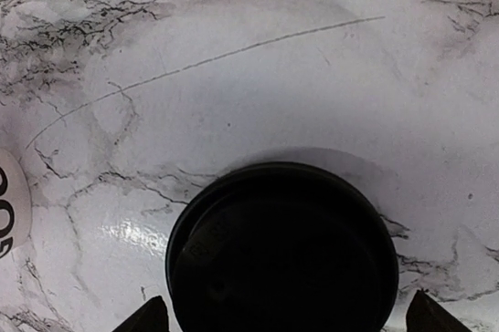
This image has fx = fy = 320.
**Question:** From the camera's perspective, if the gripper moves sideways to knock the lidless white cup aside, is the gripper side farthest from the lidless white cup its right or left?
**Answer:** Right

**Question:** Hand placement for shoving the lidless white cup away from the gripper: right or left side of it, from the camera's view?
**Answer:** Right

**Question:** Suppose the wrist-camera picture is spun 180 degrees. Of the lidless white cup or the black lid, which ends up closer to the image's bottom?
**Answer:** The lidless white cup

